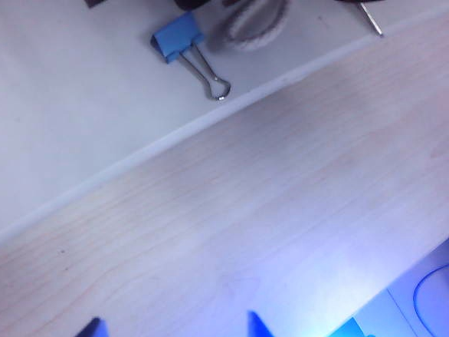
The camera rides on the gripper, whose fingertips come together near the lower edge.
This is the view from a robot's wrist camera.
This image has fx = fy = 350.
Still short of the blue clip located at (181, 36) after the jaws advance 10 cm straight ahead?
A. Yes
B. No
A
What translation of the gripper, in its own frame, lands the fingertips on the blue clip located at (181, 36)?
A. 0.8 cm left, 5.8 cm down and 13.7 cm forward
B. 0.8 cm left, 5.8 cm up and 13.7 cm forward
B
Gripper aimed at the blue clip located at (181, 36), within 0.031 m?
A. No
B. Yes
A
